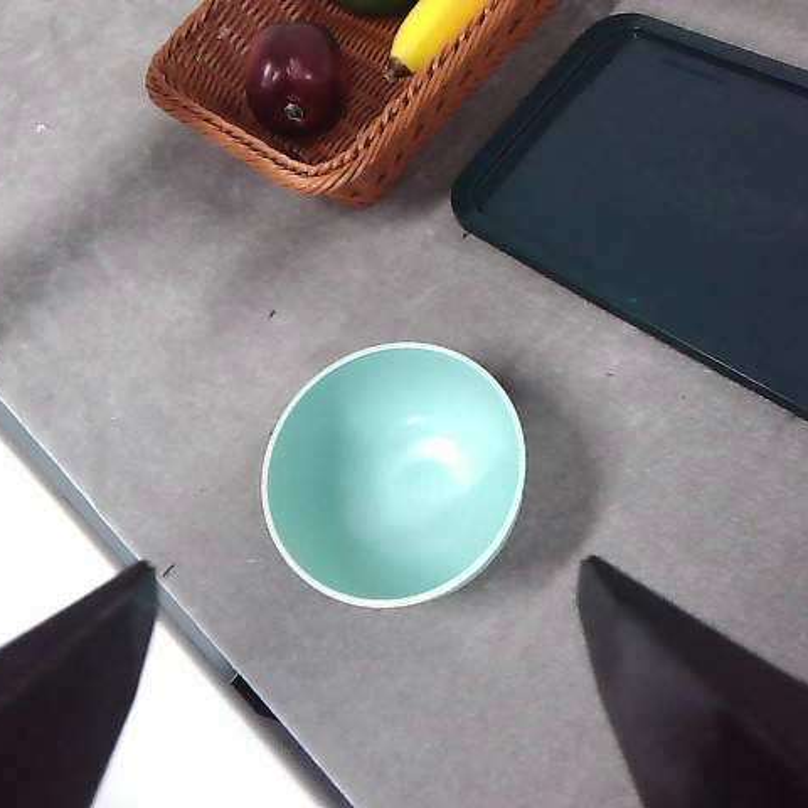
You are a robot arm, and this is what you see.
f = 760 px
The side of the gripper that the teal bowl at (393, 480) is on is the right.
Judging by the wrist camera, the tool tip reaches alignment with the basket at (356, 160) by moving up.
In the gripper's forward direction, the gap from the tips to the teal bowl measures 9.3 inches.
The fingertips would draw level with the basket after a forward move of 12.2 inches.
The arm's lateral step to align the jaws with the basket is 0.2 inches left.
